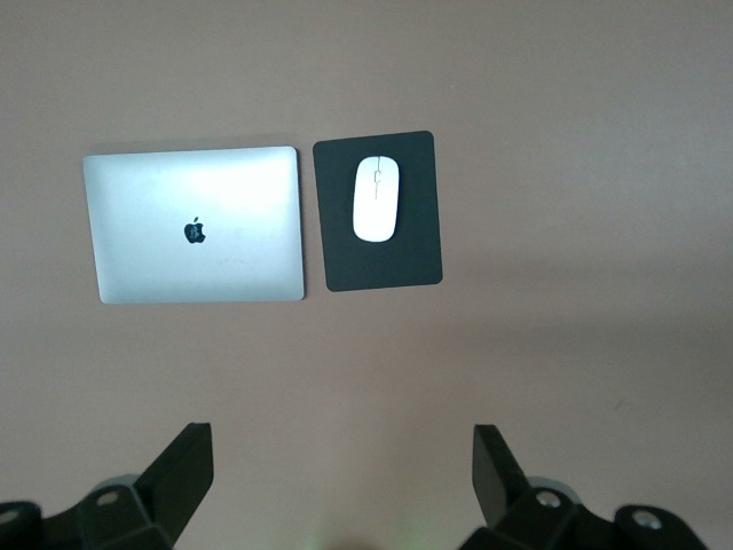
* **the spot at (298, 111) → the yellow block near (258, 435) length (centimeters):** Yellow block not visible.
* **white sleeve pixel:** Not in frame.
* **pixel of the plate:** Not in frame.
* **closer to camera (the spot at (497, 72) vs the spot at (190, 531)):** spot at (497, 72)
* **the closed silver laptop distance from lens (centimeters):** 62.5
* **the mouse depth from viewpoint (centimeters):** 59.0
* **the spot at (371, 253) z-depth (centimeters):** 62.4
